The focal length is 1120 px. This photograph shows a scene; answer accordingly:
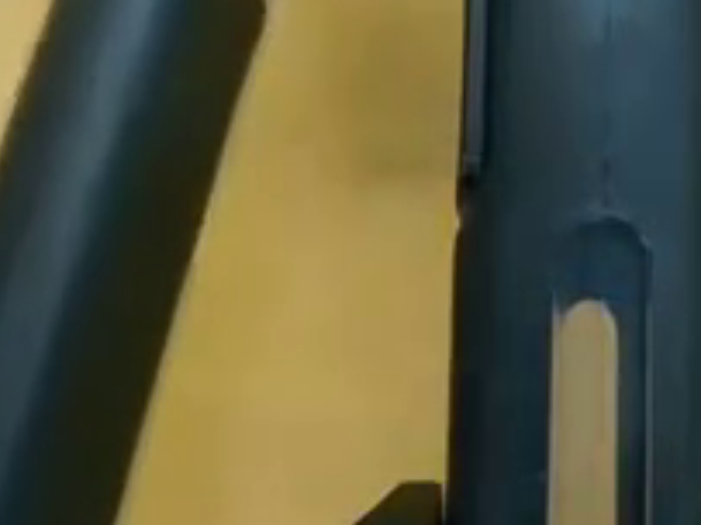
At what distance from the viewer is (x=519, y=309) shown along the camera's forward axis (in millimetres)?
92

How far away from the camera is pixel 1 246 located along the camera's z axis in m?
0.169

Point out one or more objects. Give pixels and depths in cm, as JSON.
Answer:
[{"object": "black brush handle", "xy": [595, 229], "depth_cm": 9.1}]

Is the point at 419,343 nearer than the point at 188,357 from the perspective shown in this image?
Yes

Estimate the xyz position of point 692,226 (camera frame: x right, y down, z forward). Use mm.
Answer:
(29, -3, 91)

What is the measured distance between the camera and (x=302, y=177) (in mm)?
226

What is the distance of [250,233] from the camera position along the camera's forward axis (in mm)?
230

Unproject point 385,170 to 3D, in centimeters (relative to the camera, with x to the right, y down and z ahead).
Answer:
(0.7, -1.7, 21.7)

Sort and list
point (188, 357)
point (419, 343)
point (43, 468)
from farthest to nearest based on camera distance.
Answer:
1. point (188, 357)
2. point (419, 343)
3. point (43, 468)

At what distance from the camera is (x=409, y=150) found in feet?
0.705

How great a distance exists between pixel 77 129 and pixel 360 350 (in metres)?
0.069

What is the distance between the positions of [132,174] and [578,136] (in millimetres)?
93

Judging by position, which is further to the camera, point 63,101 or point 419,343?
point 419,343

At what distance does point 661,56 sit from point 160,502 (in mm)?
165

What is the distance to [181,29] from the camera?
179mm

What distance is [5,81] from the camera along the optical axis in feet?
0.881

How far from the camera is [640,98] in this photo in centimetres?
9.4

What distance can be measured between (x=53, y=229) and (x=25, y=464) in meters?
0.034
